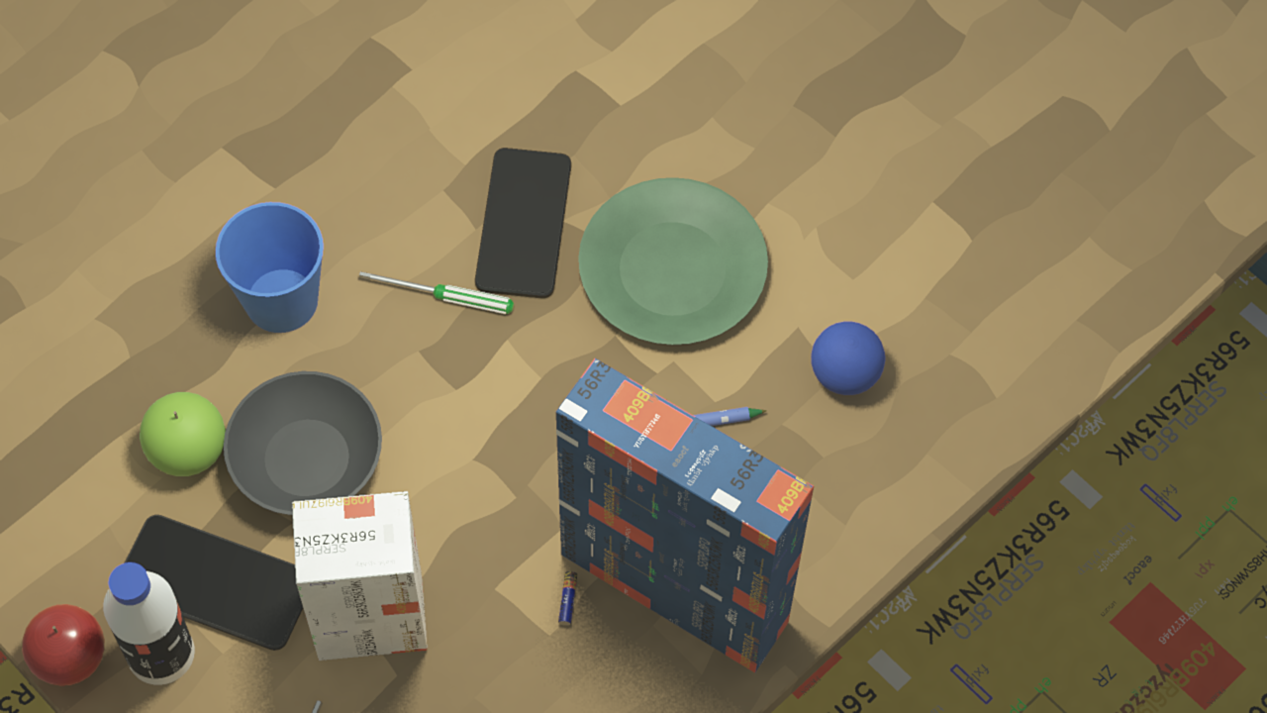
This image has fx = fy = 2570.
The plate seen at (x=673, y=260) and the bottle seen at (x=147, y=625) are 0.6 m apart.
Pixel (x=696, y=532) has a depth from the camera of 1.9 m.
The direct distance between the battery seen at (x=567, y=598) and pixel (x=696, y=532) works out to 0.2 m.
The 3D distance between pixel (x=619, y=312) and the ball seen at (x=847, y=357) comes to 0.2 m.
From pixel (x=1253, y=221) to pixel (x=617, y=712) it is 0.7 m.
The battery seen at (x=567, y=598) lies at roughly 2.1 m from the camera.
